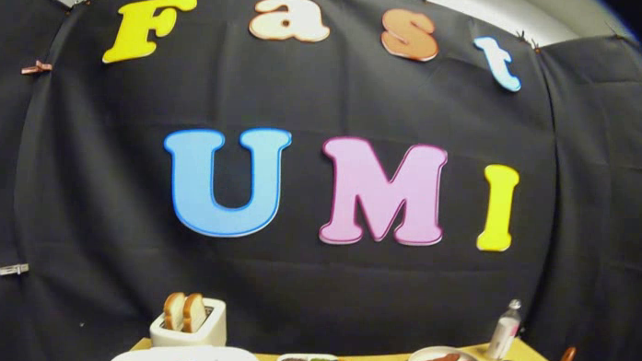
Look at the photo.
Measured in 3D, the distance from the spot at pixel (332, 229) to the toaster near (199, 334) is 17 in.
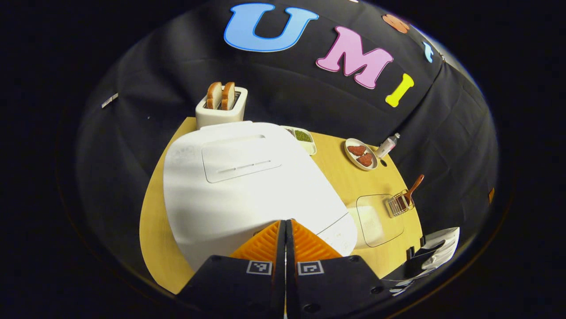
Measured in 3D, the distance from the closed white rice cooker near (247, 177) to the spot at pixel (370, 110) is 31 in.
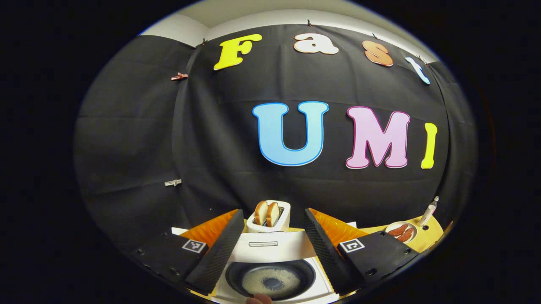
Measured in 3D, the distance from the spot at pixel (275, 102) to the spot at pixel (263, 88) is 4 in.
